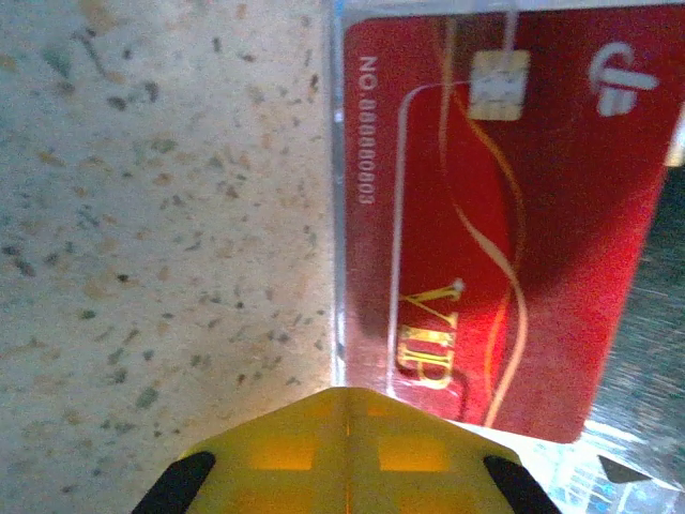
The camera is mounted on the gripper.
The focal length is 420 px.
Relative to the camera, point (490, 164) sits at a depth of 7.5 centimetres.
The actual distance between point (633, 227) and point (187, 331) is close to 7.8 centimetres.
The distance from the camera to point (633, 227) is 7.2 centimetres.
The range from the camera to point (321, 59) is 7.5 centimetres.
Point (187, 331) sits 6.8 centimetres from the camera.
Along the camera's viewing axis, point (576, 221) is 7.5 centimetres out.
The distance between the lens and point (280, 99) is 7.0 centimetres.
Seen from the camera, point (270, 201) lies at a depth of 7.4 centimetres.
